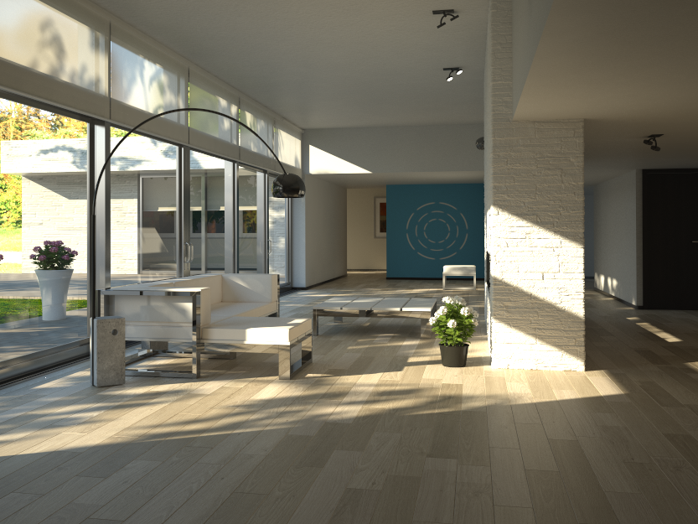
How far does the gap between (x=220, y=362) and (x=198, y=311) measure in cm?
82

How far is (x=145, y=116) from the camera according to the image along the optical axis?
724 cm

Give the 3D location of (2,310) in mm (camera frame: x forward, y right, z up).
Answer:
(5306, -2508, -353)

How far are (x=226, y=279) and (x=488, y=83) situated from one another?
3.22m

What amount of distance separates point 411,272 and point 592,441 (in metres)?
13.3

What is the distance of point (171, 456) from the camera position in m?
3.58

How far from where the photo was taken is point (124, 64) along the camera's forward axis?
6778 millimetres

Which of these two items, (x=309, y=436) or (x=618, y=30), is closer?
(x=618, y=30)

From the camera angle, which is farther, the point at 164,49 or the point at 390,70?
the point at 390,70

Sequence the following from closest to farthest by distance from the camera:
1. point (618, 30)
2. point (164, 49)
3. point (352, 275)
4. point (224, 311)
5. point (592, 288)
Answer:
1. point (618, 30)
2. point (224, 311)
3. point (164, 49)
4. point (592, 288)
5. point (352, 275)

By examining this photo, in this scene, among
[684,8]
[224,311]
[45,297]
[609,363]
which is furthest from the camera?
[224,311]

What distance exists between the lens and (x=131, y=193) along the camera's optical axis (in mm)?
7125

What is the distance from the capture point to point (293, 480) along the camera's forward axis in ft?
10.7

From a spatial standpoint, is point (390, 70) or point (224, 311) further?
point (390, 70)

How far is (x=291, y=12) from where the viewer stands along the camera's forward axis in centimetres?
654

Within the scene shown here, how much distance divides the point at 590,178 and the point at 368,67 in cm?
504

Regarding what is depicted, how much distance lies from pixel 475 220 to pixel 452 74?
7979 millimetres

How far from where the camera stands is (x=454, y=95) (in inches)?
419

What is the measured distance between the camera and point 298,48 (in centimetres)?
783

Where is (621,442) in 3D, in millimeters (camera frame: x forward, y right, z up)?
(3902, 1388, -917)

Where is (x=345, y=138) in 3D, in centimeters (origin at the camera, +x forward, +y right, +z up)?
(1387, -6, 231)

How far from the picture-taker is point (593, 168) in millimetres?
10372

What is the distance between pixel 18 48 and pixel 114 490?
3.51 metres
